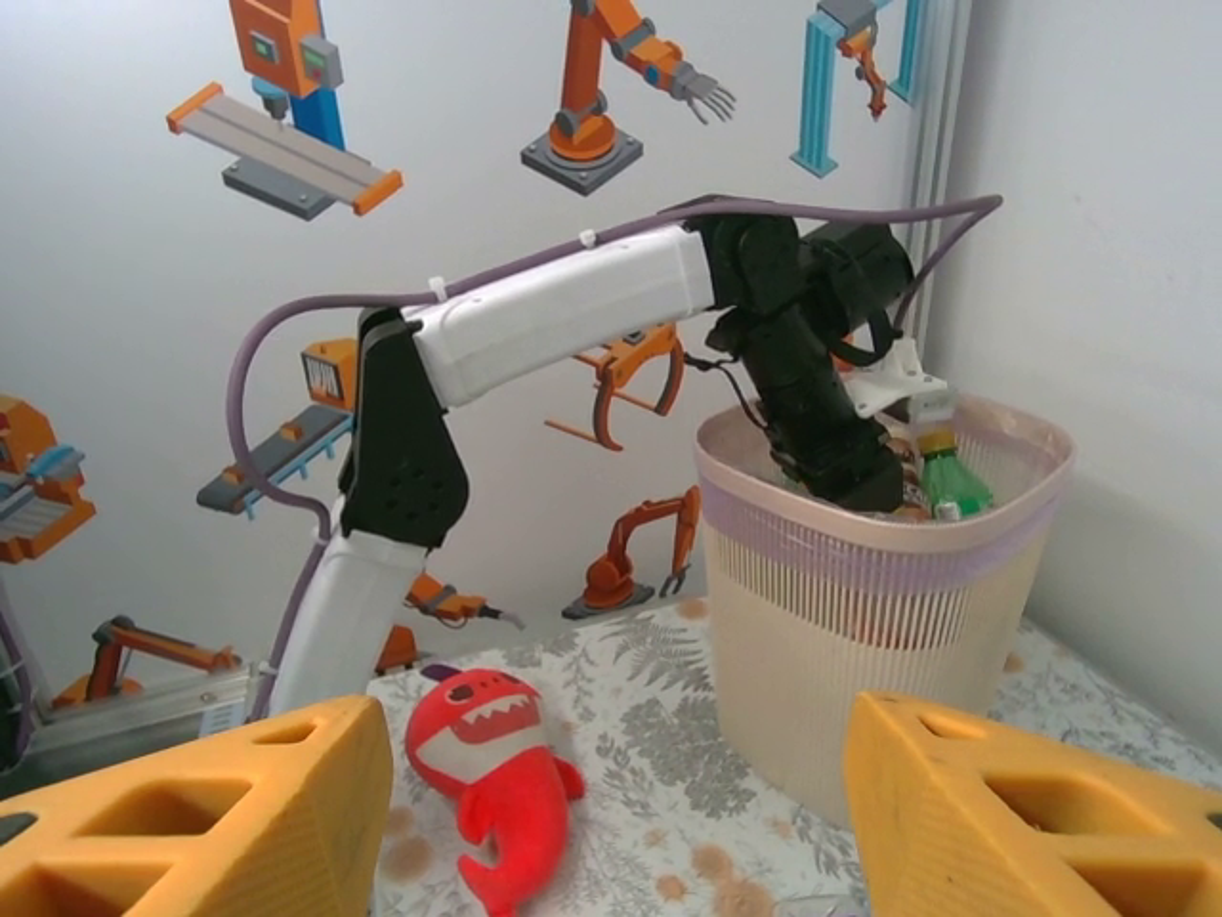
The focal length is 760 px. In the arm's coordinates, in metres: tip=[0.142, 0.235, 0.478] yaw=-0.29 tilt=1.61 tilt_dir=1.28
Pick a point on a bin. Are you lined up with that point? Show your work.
Bin: pixel (860, 575)
Spot straight below the gripper: below the image
Error right in the image ≈ 0.157 m
Error up in the image ≈ 0.344 m
Image right, in the arm's axes = (cos(yaw), sin(yaw)) = (cos(-0.29), sin(-0.29)) = (0.958, -0.286)
Image up, in the arm's axes = (-sin(yaw), cos(yaw)) = (0.286, 0.958)
Move = error right · image right + error up · image up = 0.157 · (0.958, -0.286) + 0.344 · (0.286, 0.958) = (0.249, 0.285) m
Target = tip + move = (0.142, 0.235) + (0.249, 0.285) = (0.391, 0.520) m
Distance to move = √(0.249² + 0.285²) = 0.378 m
Lined up (within 0.02 m)? 0.378 ≥ 0.02, so no
